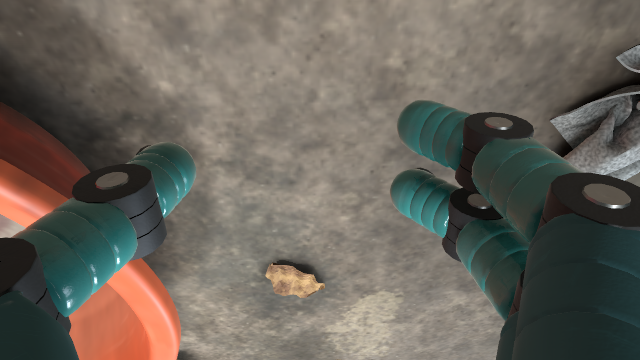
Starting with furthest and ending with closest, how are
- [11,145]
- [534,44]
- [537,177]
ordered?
[534,44]
[11,145]
[537,177]

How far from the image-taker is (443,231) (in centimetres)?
11.9

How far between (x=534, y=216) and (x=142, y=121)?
320mm

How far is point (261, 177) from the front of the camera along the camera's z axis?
38.8 centimetres

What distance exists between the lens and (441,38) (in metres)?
0.299

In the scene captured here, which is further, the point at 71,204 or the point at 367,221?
the point at 367,221

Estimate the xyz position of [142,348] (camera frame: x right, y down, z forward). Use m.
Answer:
(-0.153, 0.145, 0.360)

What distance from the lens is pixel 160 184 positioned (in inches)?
4.30

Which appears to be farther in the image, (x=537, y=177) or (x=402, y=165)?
(x=402, y=165)

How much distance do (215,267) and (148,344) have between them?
16.0 centimetres

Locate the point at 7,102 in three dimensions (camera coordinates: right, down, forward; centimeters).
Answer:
(-23.8, -5.9, 31.8)

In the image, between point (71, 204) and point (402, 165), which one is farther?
point (402, 165)

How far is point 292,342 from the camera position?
2.093 ft

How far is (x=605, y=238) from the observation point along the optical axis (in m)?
0.062

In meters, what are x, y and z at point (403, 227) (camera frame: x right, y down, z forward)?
(0.090, 0.051, 0.452)

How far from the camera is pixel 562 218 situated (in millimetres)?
70

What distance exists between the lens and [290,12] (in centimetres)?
28.0

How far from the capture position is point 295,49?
29.9 centimetres

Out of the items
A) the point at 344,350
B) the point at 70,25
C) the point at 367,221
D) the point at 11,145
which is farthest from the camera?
the point at 344,350

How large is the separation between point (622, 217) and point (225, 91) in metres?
0.291

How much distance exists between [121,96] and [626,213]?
33.0 cm

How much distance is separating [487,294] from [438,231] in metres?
0.025

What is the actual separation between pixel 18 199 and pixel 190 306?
1.246 ft
